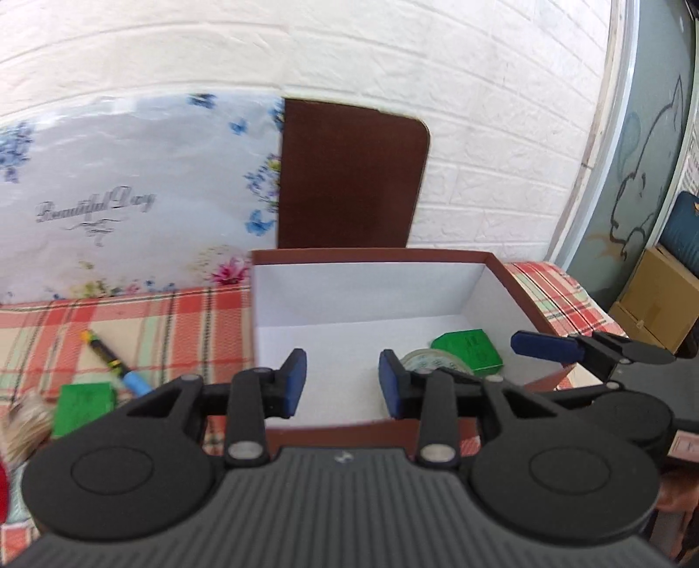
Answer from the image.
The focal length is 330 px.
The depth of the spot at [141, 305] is 0.351 m.
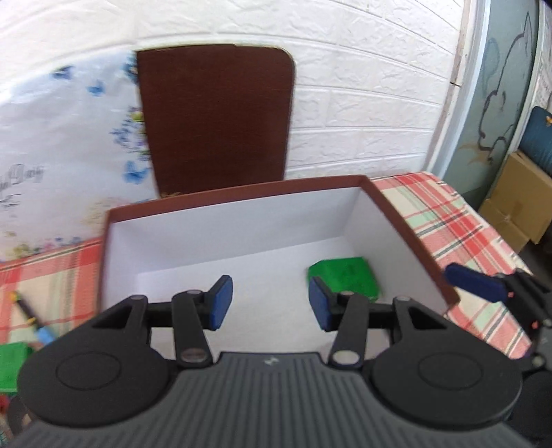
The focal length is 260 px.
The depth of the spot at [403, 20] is 0.315 m.
